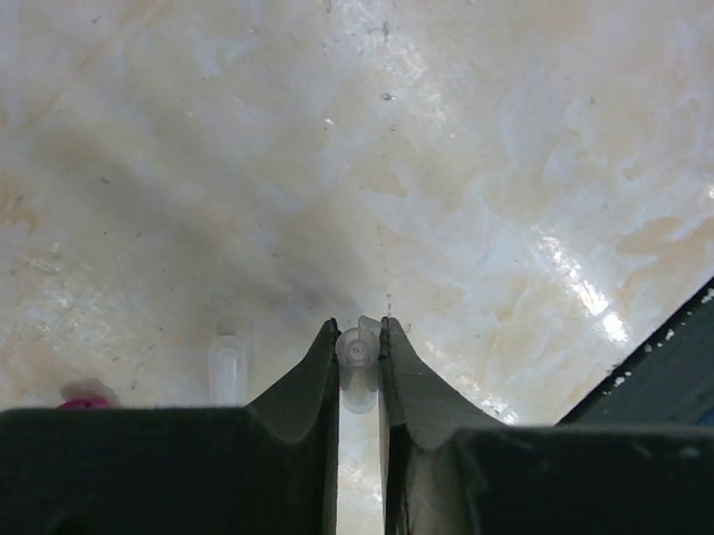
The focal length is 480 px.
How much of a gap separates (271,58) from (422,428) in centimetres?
10.3

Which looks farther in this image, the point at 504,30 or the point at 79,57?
the point at 504,30

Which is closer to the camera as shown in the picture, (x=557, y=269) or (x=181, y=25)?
(x=181, y=25)

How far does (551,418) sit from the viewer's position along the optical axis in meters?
0.209

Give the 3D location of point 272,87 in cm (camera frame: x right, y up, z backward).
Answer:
(-2.3, 4.9, -13.2)

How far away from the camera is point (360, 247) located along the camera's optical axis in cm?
15.6

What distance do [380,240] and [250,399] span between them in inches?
2.78

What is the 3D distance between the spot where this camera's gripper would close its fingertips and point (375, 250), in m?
0.027

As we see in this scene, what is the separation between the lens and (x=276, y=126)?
13.6cm

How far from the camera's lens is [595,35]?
0.150 metres

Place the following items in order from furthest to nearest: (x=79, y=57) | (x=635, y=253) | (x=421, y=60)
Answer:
(x=635, y=253), (x=421, y=60), (x=79, y=57)

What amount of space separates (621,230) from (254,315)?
5.50 inches

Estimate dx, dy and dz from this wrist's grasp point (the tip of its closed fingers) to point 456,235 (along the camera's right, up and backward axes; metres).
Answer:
(0.032, 0.030, -0.014)

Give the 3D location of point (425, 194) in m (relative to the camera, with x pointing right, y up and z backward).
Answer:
(0.022, 0.023, -0.155)

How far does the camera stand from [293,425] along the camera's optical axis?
71mm

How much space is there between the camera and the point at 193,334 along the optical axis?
5.97 inches

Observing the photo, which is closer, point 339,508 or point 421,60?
point 421,60

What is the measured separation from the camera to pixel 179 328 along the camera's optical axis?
0.491 feet

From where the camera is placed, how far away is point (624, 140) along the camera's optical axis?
0.168 metres

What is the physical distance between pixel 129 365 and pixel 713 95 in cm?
22.1

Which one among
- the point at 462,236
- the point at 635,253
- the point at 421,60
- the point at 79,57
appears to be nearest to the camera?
the point at 79,57

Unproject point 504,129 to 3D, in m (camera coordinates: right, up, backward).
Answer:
(0.048, 0.044, -0.154)

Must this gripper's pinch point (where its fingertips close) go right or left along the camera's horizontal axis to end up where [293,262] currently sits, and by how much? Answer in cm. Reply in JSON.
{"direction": "left", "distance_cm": 2.2}

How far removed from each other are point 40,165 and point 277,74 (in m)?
0.066

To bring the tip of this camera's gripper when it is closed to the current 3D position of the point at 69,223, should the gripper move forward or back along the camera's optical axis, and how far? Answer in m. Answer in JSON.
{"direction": "back", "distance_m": 0.018}

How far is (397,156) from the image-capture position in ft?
0.486

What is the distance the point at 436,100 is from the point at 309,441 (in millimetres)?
110
